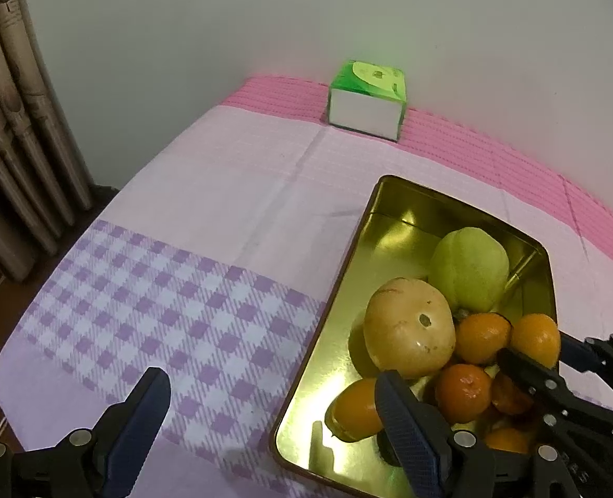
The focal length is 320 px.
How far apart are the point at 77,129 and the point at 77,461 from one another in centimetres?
103.1

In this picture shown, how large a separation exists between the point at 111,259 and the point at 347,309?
0.671 ft

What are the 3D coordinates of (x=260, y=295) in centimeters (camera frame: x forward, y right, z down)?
(23.4, -3.4, 3.4)

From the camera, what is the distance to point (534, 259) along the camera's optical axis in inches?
9.78

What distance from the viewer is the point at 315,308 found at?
0.232m

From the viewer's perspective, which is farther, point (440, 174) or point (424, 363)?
point (440, 174)

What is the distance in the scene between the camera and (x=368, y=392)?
16.8cm

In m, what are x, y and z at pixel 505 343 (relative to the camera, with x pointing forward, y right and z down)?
(0.179, 0.137, 0.058)

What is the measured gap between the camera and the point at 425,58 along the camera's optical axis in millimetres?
403

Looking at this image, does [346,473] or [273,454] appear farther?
[346,473]

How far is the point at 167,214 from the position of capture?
28.0 centimetres

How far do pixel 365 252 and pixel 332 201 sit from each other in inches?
2.57

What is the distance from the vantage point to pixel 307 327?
22.3 cm

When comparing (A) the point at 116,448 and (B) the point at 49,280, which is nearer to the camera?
(A) the point at 116,448

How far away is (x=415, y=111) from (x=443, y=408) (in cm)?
44.2

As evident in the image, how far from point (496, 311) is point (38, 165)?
3.576 feet

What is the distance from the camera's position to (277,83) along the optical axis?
1.594 ft

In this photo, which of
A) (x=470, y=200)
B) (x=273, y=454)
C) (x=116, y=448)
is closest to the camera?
(x=116, y=448)

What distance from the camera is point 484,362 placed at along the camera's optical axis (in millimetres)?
185

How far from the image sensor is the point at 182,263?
24.7 cm

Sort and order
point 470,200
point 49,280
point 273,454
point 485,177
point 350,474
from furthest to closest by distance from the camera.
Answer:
point 485,177 > point 470,200 > point 49,280 > point 350,474 > point 273,454

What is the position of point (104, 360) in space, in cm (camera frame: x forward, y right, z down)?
(18.8, -14.6, 7.9)

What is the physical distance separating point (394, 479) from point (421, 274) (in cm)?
16.4
